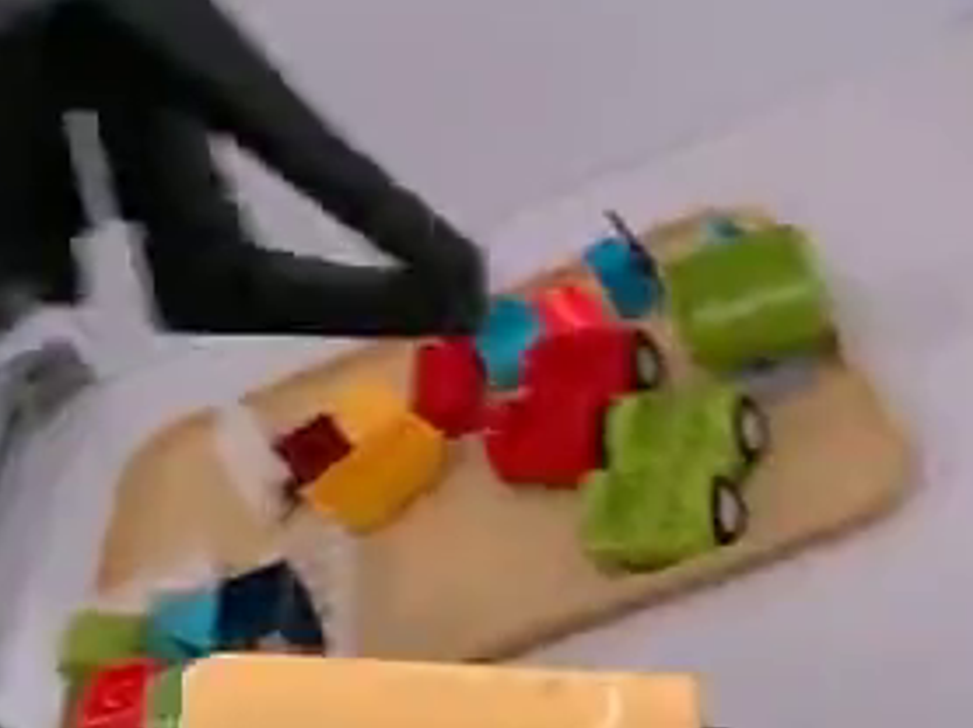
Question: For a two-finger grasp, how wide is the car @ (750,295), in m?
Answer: around 0.066 m

